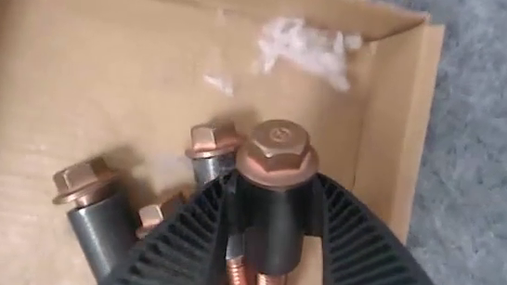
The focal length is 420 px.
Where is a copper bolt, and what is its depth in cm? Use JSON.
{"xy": [82, 184], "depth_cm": 15.3}
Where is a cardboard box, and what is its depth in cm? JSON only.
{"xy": [112, 19], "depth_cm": 17.2}
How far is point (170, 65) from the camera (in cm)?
17.4
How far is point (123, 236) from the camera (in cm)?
15.6
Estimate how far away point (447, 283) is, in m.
0.180
